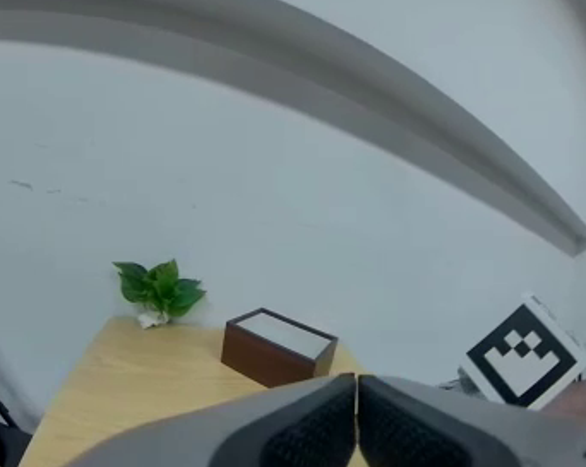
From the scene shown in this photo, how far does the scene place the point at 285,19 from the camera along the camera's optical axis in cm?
52.0

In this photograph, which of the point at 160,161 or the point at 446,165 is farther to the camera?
the point at 446,165

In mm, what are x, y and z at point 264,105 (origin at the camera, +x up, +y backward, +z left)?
(332, -652, 82)

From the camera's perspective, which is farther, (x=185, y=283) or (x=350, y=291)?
(x=350, y=291)

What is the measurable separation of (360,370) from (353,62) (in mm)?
809

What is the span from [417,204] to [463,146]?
0.319 metres

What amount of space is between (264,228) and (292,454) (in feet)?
2.087

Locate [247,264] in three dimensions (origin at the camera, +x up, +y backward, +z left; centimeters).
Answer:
(-8.1, -69.4, 12.1)

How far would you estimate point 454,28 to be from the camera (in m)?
0.568

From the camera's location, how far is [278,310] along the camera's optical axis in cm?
72.6

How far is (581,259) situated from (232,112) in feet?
7.724

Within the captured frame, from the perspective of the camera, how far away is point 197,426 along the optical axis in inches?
2.66

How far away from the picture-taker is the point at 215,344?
1.981ft

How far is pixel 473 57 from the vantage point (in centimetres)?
59.3

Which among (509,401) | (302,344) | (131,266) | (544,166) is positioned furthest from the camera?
(544,166)

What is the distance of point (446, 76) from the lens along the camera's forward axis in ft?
1.881

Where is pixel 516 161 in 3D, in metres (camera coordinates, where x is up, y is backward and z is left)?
(0.290, -0.722, -0.815)

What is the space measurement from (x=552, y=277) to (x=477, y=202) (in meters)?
0.996

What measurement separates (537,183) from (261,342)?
1225 millimetres

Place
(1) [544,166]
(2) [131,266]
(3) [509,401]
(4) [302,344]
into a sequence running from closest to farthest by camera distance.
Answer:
(3) [509,401], (4) [302,344], (2) [131,266], (1) [544,166]

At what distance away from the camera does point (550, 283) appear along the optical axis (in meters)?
1.089

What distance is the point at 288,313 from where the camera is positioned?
2.409 ft

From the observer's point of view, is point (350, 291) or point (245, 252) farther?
point (350, 291)
